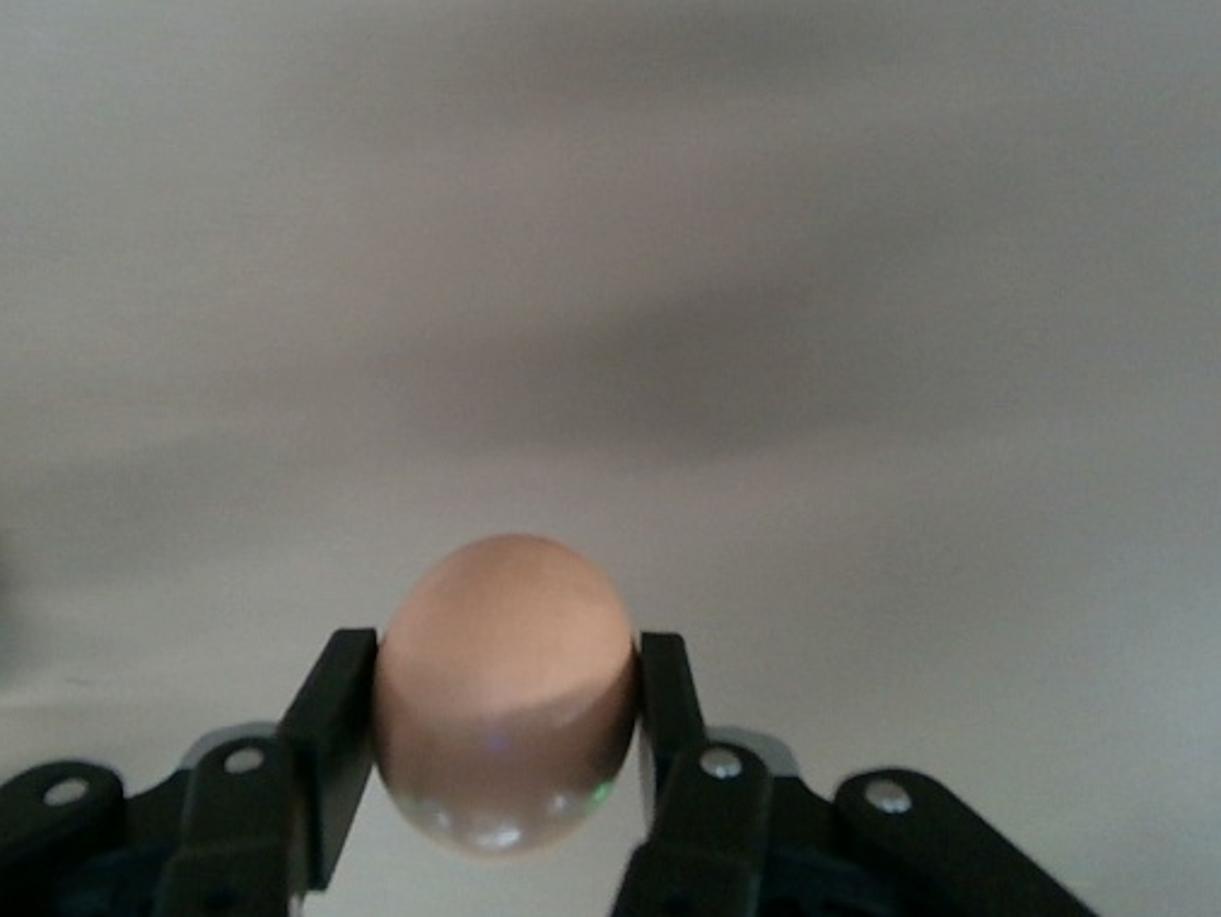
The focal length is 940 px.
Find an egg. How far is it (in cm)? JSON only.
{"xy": [507, 688], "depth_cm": 13.0}
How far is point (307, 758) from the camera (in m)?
0.12
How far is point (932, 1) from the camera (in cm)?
23.9
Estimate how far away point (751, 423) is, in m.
0.29
